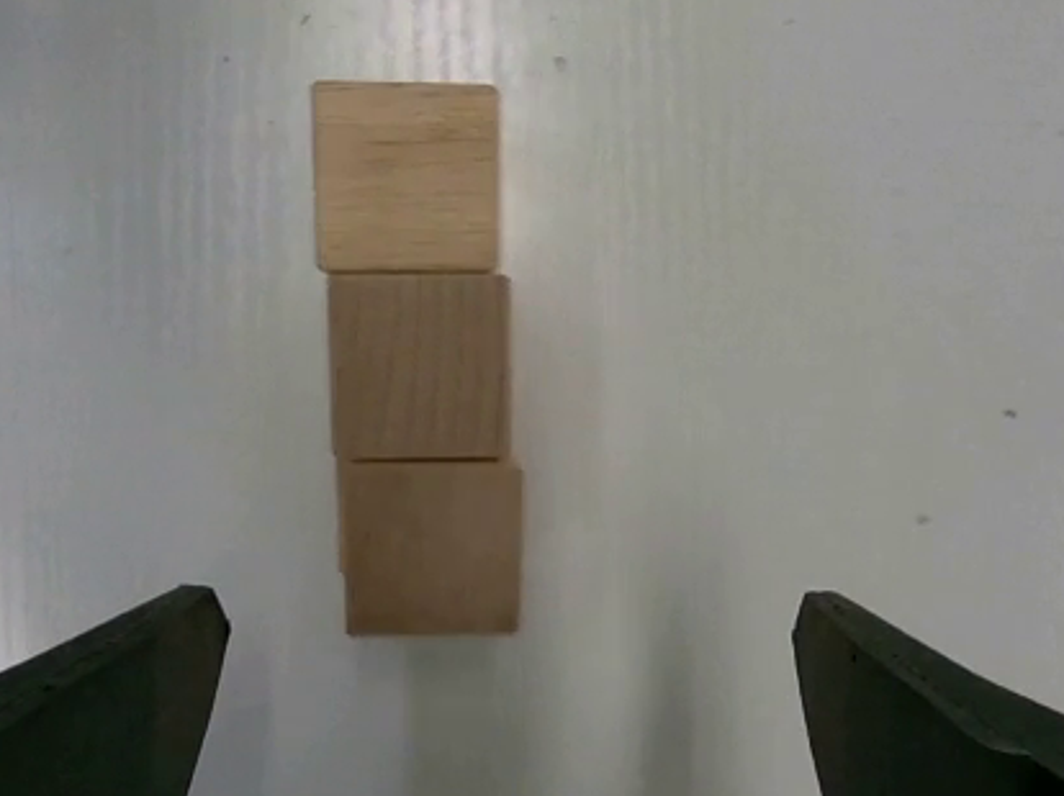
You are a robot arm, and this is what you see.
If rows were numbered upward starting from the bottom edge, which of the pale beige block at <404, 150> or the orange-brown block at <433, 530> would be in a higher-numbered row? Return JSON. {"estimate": "the pale beige block"}
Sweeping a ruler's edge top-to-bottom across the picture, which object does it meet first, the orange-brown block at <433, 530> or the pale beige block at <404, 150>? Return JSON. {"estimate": "the pale beige block"}
